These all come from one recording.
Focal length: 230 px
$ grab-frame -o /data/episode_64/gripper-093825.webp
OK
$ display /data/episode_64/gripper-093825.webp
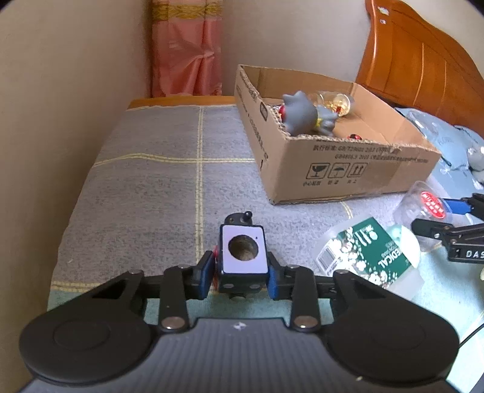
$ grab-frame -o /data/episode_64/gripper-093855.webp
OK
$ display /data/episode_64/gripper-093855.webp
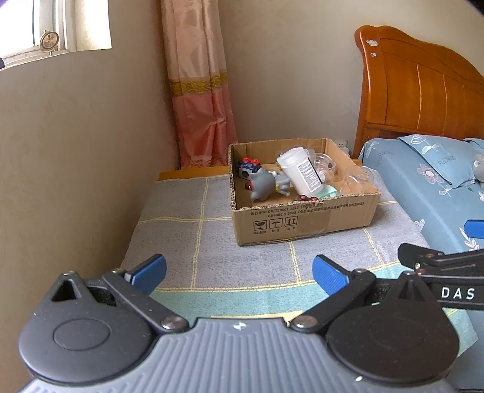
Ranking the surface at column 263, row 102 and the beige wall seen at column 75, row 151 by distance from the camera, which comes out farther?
the surface at column 263, row 102

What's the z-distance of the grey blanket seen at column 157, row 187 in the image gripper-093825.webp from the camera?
21.0 cm

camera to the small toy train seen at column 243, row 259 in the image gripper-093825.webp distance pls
12.8 cm

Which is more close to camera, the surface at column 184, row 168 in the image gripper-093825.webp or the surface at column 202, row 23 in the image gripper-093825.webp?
the surface at column 184, row 168 in the image gripper-093825.webp

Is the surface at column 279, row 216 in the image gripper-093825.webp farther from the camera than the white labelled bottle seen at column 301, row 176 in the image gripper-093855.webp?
no

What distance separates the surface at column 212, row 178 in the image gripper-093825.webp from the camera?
23.0 cm

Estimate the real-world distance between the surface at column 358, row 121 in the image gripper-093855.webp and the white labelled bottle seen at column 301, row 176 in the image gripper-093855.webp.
92.1 cm

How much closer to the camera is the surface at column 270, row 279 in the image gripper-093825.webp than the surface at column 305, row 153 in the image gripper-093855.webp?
25.3 cm

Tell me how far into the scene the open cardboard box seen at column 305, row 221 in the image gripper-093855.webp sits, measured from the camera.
33.9 cm

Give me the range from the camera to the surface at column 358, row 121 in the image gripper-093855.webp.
102.0 cm

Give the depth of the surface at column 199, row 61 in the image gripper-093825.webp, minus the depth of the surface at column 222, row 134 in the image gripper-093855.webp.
-25.9 cm

